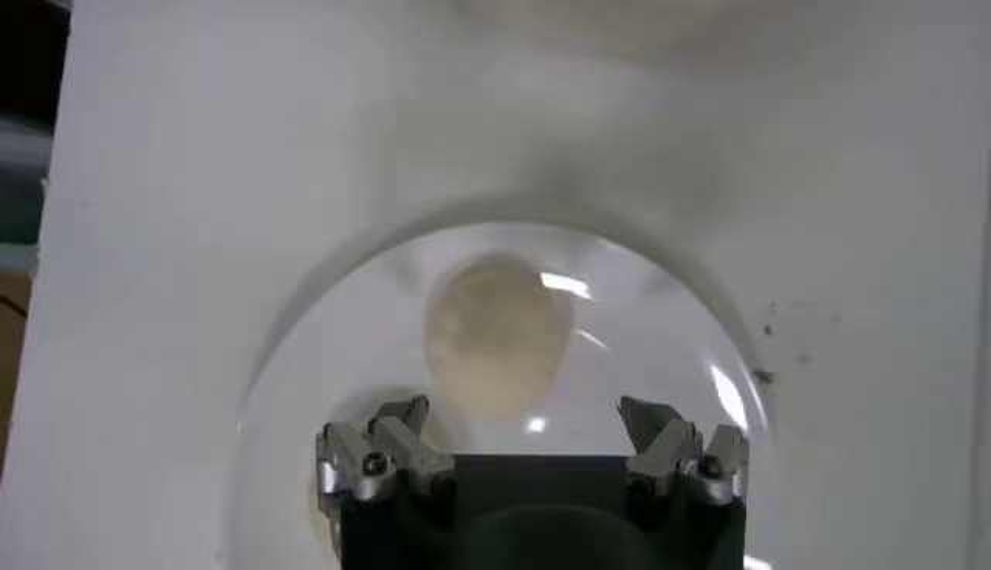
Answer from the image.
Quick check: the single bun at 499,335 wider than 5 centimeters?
yes
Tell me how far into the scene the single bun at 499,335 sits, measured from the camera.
The depth is 30.2 centimeters.
